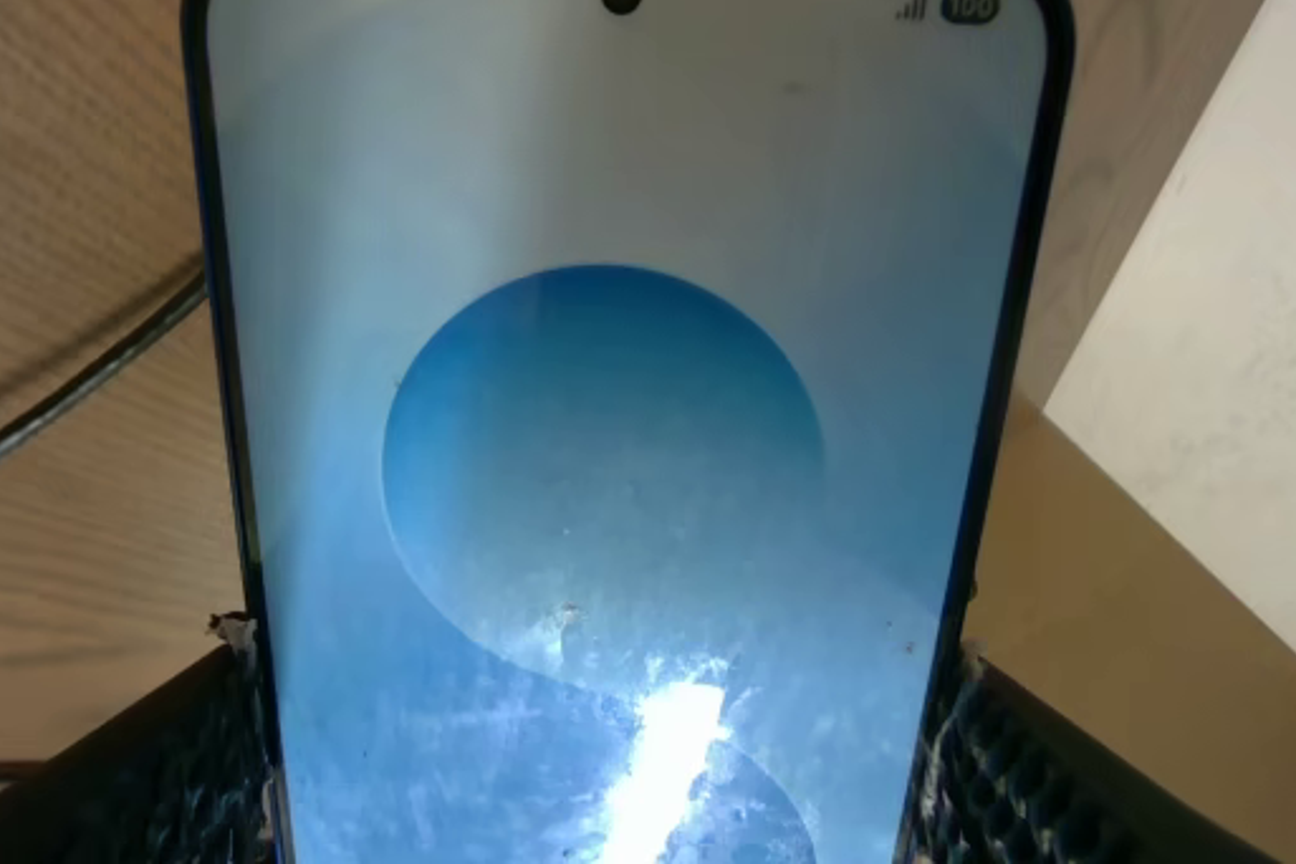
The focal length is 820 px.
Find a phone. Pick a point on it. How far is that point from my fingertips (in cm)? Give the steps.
Where the fingertips would meet: pixel (602, 700), depth ≈ 9.5 cm
Phone: pixel (622, 195), depth ≈ 7.2 cm
Ahead = object depth − fingertip depth = 7.2 − 9.5 = -2.3 cm
Right of the fingertips ≈ 0.2 cm
Down from the fingertips ≈ -5.3 cm
Distance = √(ahead² + right² + down²) = √((-2.3)² + 0.2² + (-5.3)²) = 5.8 cm
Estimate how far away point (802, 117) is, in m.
0.070
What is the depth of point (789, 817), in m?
0.091
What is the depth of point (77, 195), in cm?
15.1
